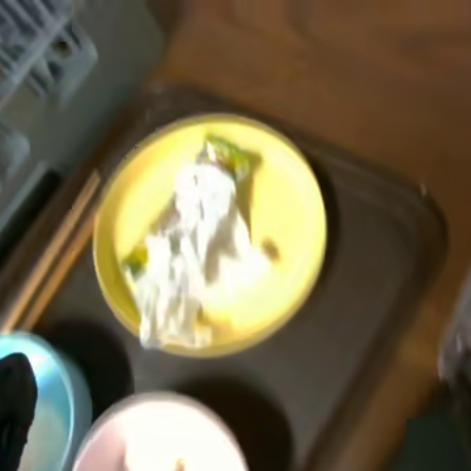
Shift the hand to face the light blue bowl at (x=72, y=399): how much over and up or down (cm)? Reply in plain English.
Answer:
Move 11.1 cm to the left and 14.9 cm down to align with the light blue bowl.
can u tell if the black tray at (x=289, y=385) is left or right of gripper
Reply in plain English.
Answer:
Going by the photo, right.
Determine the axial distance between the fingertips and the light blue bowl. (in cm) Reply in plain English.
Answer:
14.0 cm more.
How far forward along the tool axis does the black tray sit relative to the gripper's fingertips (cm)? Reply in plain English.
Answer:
15.7 cm forward.
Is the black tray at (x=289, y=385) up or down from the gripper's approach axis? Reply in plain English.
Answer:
In the gripper's own frame, the vertical direction toward the black tray at (x=289, y=385) is down.
